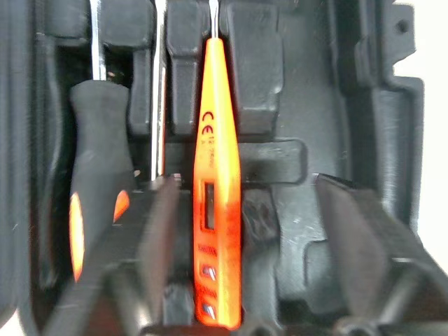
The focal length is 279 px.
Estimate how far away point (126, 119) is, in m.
0.100
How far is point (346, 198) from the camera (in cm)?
8.0
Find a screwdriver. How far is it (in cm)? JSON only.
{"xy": [98, 175], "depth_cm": 9.4}
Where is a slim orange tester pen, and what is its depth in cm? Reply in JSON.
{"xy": [217, 196], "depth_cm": 9.6}
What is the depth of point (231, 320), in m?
0.095
